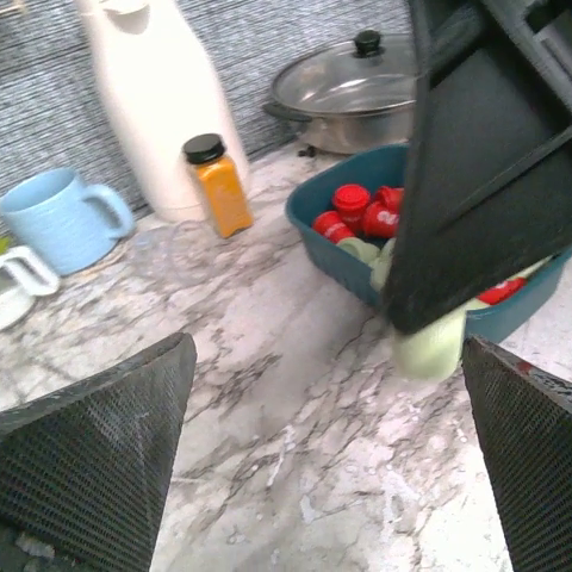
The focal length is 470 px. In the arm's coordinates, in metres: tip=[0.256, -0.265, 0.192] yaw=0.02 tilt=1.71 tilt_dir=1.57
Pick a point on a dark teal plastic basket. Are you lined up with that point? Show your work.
Dark teal plastic basket: pixel (375, 167)
Spot straight below the gripper: (370, 549)
Error right in the picture ~ 0.032 m
Error up in the picture ~ 0.358 m
Picture right, in the arm's axes = (cos(yaw), sin(yaw)) = (cos(0.02), sin(0.02)) = (1.000, 0.020)
Picture up, in the arm's axes = (-sin(yaw), cos(yaw)) = (-0.020, 1.000)
Move = error right * picture right + error up * picture up = 0.032 * (1.000, 0.020) + 0.358 * (-0.020, 1.000) = (0.025, 0.359) m
New position = tip + move = (0.256, -0.265) + (0.025, 0.359) = (0.281, 0.094) m
Distance to move = sqrt(0.025**2 + 0.359**2) = 0.360 m
Lined up (within 0.02 m)? 0.360 >= 0.02, so no
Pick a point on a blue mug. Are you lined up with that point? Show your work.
Blue mug: pixel (72, 221)
Spot straight below the gripper: (370, 549)
Error right in the picture ~ -0.291 m
Error up in the picture ~ 0.310 m
Picture right, in the arm's axes = (cos(yaw), sin(yaw)) = (cos(0.02), sin(0.02)) = (1.000, 0.020)
Picture up, in the arm's axes = (-sin(yaw), cos(yaw)) = (-0.020, 1.000)
Move = error right * picture right + error up * picture up = -0.291 * (1.000, 0.020) + 0.310 * (-0.020, 1.000) = (-0.297, 0.304) m
New position = tip + move = (0.256, -0.265) + (-0.297, 0.304) = (-0.041, 0.039) m
Distance to move = sqrt((-0.297)**2 + 0.304**2) = 0.425 m
Lined up (within 0.02 m)? 0.425 >= 0.02, so no
